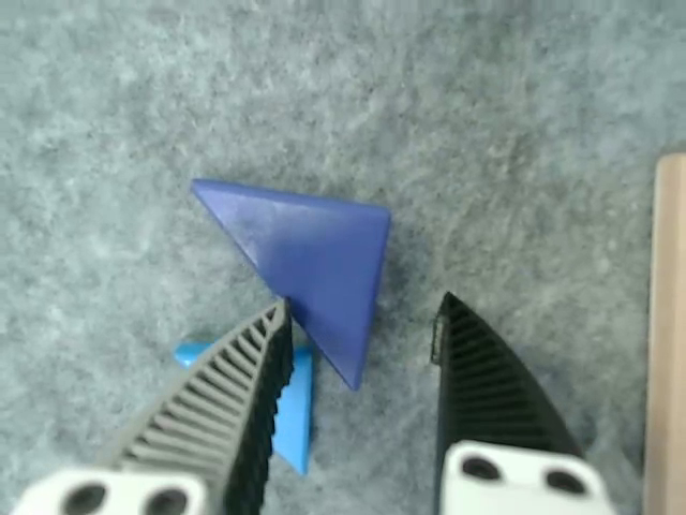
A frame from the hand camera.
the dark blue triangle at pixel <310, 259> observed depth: 4.2 inches
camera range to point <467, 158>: 4.3 inches
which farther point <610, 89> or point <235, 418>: Point <610, 89>
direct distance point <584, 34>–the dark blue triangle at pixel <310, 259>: 3.0 inches
